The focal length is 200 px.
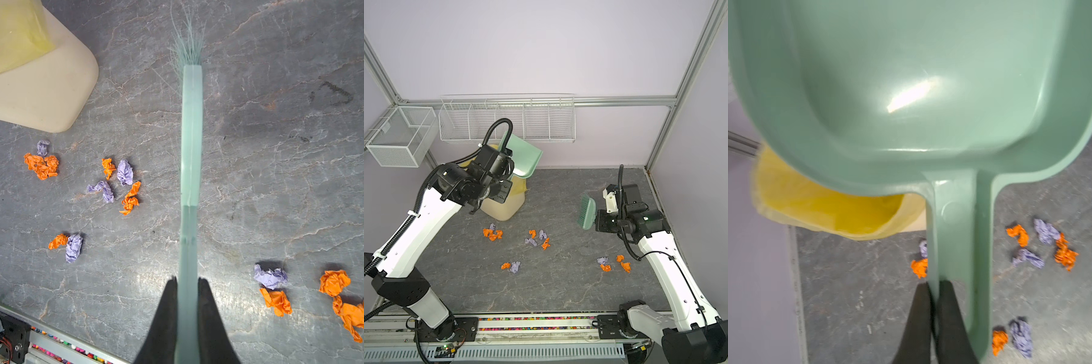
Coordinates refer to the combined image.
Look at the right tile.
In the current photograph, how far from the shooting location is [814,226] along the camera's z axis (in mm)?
213

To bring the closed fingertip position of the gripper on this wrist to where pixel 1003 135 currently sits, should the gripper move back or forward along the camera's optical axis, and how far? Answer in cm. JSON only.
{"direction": "forward", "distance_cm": 1.7}

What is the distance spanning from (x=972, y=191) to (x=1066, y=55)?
85mm

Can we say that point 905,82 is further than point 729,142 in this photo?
No

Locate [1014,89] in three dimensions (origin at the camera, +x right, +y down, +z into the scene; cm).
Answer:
(5.8, -4.7, 10.6)

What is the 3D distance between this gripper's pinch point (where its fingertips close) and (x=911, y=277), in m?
0.366

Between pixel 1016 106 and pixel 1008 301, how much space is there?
0.367 m

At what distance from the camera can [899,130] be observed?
0.339 ft

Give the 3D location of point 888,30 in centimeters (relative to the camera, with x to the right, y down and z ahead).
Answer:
(-0.9, -6.3, 9.1)

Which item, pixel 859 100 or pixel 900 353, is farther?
pixel 859 100

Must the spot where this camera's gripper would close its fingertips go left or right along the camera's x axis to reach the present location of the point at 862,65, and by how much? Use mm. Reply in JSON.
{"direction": "left", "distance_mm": 30}

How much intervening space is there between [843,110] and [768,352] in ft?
2.043

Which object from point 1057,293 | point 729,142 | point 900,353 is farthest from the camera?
point 729,142

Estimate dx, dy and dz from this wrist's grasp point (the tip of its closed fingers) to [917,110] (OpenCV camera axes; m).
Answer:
(-0.005, -0.083, 0.008)

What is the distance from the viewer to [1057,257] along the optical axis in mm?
337

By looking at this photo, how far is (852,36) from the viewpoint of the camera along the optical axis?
0.294 feet

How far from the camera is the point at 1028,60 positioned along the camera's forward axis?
10.3 cm

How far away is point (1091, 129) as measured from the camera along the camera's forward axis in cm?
8.7

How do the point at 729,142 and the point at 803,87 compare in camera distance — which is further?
the point at 729,142

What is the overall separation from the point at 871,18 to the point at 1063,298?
1.454ft

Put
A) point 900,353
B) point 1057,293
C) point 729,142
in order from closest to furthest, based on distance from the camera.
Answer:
1. point 900,353
2. point 1057,293
3. point 729,142

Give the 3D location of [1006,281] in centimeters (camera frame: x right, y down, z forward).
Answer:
(18.0, 17.1, 36.4)

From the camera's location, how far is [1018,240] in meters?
0.371

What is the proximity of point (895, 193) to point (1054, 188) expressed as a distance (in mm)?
402

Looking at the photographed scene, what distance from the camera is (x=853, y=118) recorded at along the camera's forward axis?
0.098 meters

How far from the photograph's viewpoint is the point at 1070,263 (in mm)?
326

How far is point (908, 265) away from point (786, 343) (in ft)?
1.132
